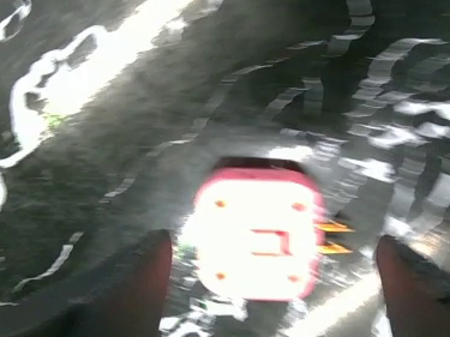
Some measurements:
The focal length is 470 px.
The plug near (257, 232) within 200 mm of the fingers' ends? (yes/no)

Yes.

